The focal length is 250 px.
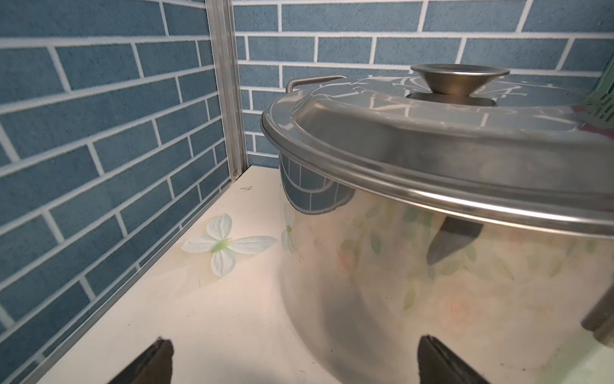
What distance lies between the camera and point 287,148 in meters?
0.14

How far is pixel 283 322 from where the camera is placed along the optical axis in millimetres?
237

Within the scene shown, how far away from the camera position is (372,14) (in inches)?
15.29

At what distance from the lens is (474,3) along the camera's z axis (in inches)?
14.07

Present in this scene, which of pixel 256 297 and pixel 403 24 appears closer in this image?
pixel 256 297

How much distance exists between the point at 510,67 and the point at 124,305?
0.56m

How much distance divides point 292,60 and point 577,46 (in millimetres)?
388

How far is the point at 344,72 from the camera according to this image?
435mm

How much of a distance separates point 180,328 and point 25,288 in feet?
0.48

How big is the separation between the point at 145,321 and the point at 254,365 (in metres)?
0.12

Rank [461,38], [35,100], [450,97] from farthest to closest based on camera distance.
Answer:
1. [461,38]
2. [35,100]
3. [450,97]

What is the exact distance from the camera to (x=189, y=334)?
0.22 metres

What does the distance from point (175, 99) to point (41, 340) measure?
0.30 meters

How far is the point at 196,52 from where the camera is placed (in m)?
0.40

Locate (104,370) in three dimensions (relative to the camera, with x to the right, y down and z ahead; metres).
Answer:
(-0.166, 0.136, 0.195)

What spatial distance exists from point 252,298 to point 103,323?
0.455 ft

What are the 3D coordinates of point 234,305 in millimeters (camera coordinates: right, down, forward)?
(-74, 107, 250)

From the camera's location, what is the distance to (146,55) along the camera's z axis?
312mm

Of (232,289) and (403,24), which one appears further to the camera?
(403,24)

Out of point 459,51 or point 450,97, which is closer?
point 450,97

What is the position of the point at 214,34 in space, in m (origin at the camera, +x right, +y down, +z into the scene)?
(-0.155, -0.243, 0.419)

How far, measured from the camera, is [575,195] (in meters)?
0.10

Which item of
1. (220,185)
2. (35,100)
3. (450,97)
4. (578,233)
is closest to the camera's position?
(578,233)
